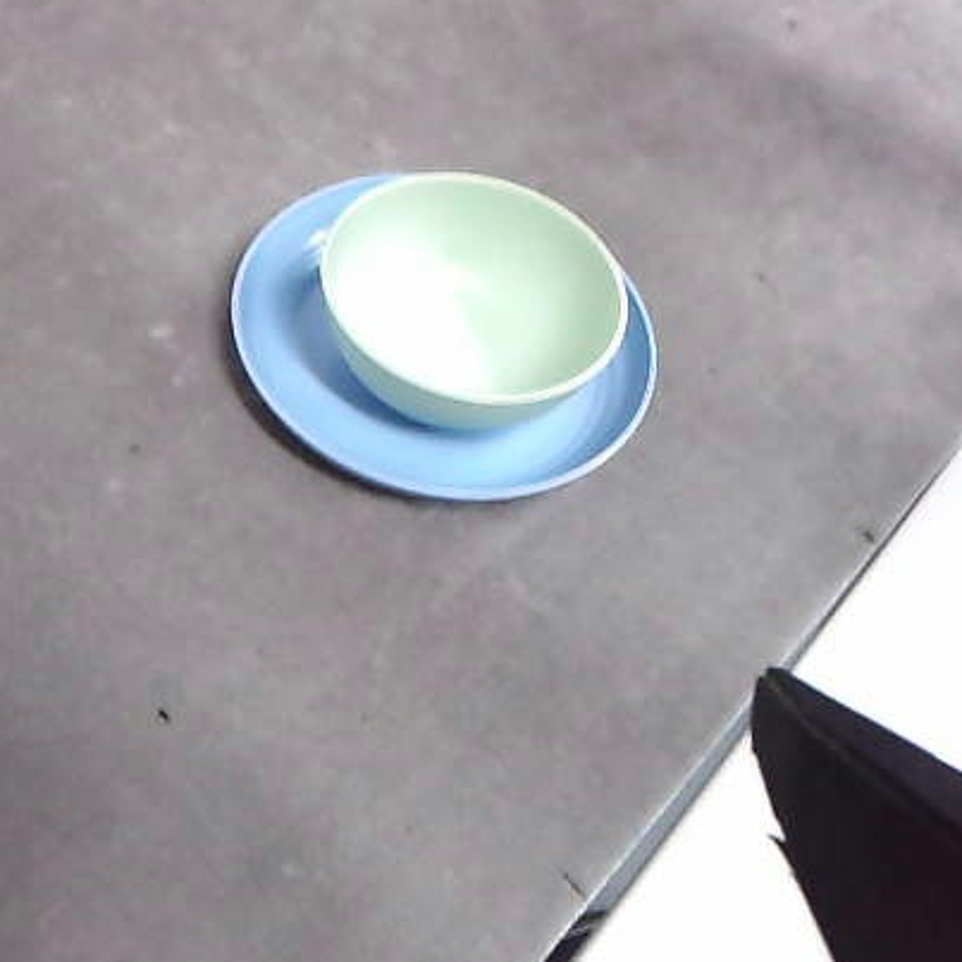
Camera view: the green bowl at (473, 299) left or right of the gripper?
Right.
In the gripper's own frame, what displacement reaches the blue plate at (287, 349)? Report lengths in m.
Left by 0.033 m, down by 0.063 m and forward by 0.379 m.
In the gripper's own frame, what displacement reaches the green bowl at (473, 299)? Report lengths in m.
Right by 0.056 m, down by 0.048 m and forward by 0.418 m.
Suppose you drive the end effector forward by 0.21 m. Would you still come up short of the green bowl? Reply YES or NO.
YES.
